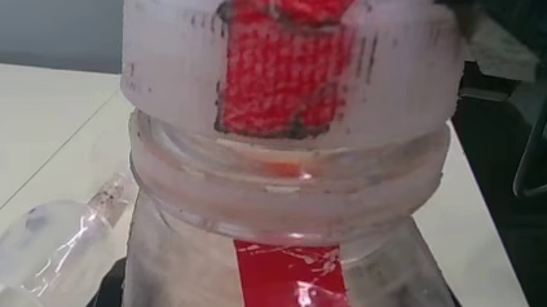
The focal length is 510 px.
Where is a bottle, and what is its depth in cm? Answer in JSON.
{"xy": [323, 292], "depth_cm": 5.9}
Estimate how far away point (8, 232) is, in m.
0.324
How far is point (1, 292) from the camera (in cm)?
30.2
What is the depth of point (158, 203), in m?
0.065
